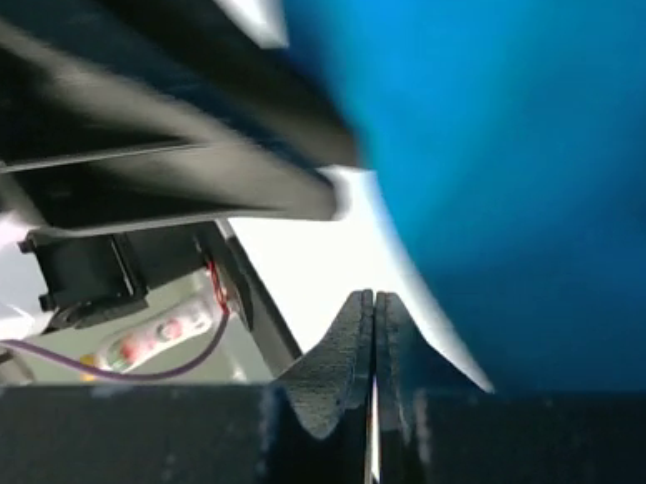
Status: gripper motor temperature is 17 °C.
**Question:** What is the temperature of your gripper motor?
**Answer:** My gripper motor is at 17 °C.

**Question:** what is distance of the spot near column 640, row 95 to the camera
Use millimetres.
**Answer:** It's roughly 92 mm from the lens.

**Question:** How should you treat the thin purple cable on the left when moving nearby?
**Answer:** Avoid snagging or pulling it.

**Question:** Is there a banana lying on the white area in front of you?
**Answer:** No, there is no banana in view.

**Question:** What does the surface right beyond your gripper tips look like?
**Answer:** A plain, bright white surface.

